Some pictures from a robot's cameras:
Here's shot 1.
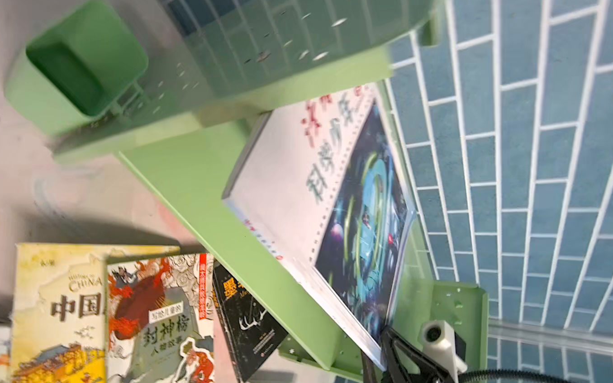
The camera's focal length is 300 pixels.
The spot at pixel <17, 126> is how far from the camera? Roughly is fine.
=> 28 cm
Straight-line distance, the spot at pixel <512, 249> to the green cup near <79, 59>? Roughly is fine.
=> 73 cm
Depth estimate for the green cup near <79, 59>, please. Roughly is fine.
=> 32 cm
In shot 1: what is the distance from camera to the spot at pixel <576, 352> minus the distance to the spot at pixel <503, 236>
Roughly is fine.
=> 14 cm
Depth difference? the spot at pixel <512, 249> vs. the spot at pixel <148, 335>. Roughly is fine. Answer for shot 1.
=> 27 cm
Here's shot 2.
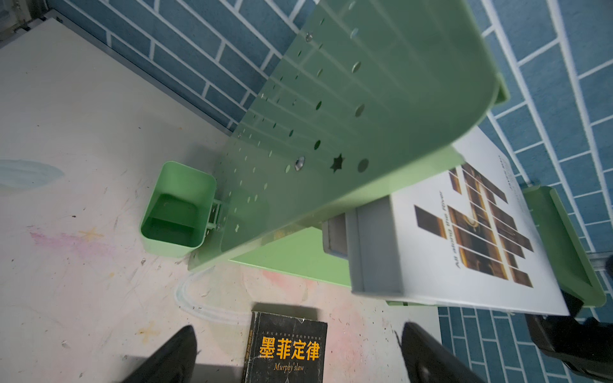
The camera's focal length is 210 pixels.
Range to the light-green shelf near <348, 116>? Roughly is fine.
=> 11 cm
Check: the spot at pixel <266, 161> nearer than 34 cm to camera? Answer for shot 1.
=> Yes
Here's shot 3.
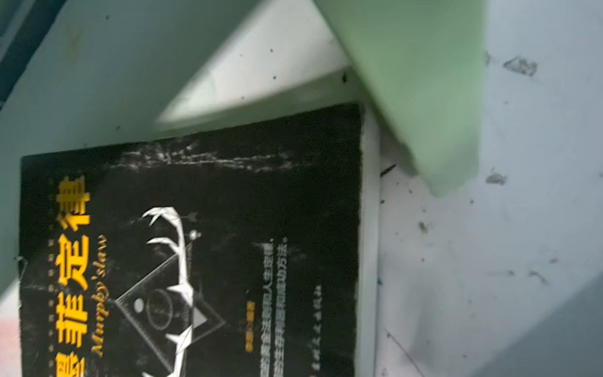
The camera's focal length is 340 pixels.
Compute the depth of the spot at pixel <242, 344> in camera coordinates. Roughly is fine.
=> 12 cm
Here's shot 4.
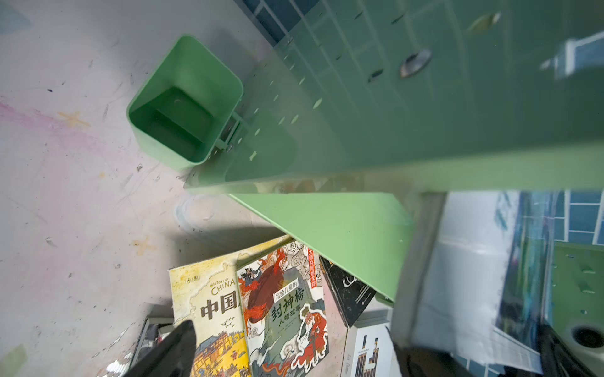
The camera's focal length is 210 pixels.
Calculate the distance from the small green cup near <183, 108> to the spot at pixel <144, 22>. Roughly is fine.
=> 10 cm
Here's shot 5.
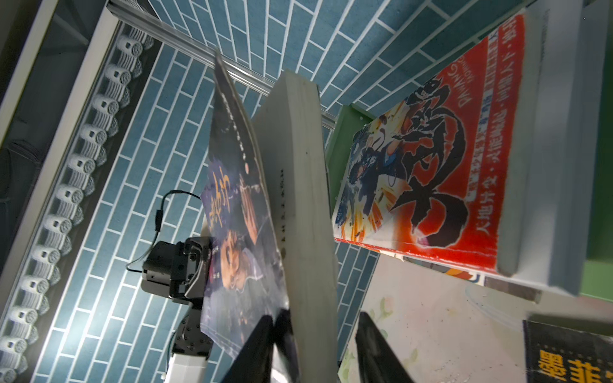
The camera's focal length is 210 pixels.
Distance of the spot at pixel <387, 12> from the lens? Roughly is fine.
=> 31 cm
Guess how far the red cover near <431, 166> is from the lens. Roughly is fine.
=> 17 cm
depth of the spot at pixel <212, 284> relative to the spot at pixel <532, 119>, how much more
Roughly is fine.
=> 8 cm
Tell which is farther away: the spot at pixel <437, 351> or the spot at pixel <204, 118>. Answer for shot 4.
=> The spot at pixel <204, 118>
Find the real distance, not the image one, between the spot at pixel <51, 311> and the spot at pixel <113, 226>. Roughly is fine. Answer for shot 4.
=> 9 cm
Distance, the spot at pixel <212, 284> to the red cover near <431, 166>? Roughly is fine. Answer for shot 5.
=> 21 cm
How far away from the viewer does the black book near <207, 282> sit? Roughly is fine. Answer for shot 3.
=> 14 cm
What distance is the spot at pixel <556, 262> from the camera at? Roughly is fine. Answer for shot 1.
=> 59 cm
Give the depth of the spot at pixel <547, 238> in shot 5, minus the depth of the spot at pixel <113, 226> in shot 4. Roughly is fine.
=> -13 cm
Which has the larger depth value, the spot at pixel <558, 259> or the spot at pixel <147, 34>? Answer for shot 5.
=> The spot at pixel <147, 34>
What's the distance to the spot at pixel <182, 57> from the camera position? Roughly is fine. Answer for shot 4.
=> 20 cm
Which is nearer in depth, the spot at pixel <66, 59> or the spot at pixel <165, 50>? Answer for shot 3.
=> The spot at pixel <165, 50>
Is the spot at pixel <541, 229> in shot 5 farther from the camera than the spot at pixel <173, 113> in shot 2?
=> No
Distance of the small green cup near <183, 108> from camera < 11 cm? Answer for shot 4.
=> No
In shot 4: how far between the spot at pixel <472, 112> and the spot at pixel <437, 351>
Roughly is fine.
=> 6 cm
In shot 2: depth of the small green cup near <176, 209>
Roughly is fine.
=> 32 cm
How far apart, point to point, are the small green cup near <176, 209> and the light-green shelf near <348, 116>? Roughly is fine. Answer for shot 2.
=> 30 cm
